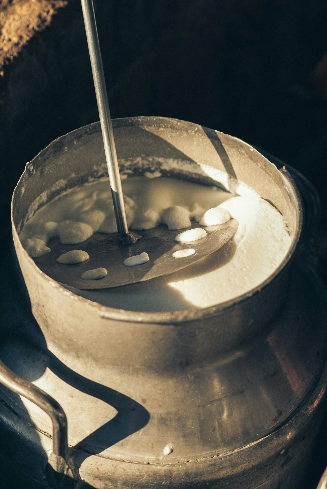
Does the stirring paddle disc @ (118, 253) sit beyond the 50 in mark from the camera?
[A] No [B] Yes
A
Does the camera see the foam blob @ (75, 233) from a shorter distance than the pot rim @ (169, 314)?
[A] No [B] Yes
A
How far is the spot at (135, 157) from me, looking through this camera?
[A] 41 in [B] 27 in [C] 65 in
B
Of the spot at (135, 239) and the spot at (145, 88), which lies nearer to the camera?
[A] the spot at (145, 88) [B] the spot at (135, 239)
B
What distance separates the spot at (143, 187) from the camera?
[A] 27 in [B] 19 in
A
